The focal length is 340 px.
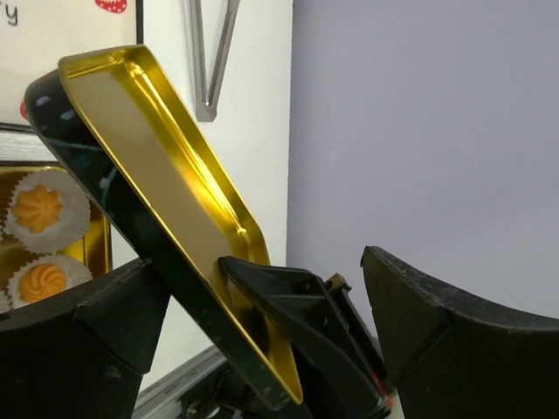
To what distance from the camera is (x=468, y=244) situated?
0.672 m

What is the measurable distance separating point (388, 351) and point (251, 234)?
195 millimetres

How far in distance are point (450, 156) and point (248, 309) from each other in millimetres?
603

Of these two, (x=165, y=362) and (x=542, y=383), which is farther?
(x=165, y=362)

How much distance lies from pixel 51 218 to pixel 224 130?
311mm

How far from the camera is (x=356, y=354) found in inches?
8.31

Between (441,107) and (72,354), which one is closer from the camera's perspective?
(72,354)

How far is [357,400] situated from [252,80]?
1.882 ft

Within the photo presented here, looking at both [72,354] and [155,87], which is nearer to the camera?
[72,354]

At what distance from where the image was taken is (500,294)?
0.654 meters

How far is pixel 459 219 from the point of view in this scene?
0.675 meters

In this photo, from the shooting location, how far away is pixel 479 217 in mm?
657

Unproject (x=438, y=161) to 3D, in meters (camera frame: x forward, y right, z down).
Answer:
(0.683, 0.315, -0.107)

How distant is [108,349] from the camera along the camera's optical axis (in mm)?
93

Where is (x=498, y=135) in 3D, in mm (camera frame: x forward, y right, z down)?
(628, 402, -146)

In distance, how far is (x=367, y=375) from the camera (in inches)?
8.03

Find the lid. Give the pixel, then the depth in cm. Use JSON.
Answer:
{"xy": [166, 183], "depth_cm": 18.5}

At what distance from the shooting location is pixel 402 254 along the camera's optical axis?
0.737 metres
